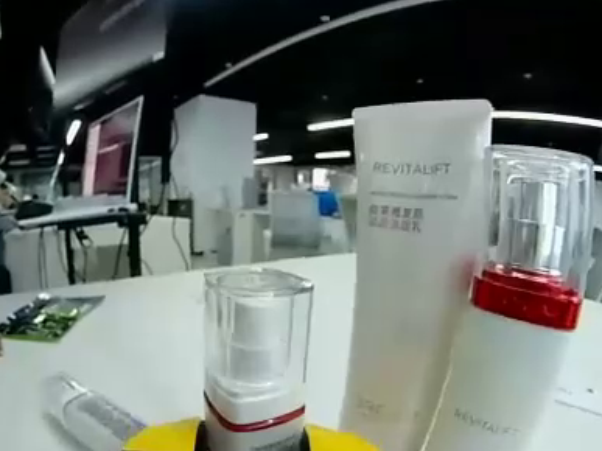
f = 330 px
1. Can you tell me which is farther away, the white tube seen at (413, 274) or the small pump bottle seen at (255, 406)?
The white tube is the more distant one.
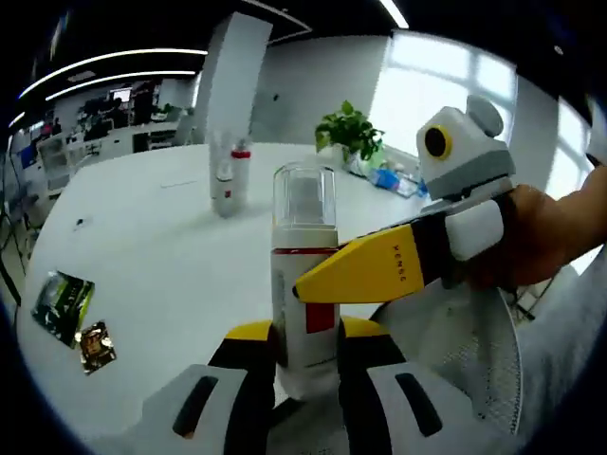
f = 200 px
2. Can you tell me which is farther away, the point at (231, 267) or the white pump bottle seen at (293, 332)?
The point at (231, 267) is the more distant one.
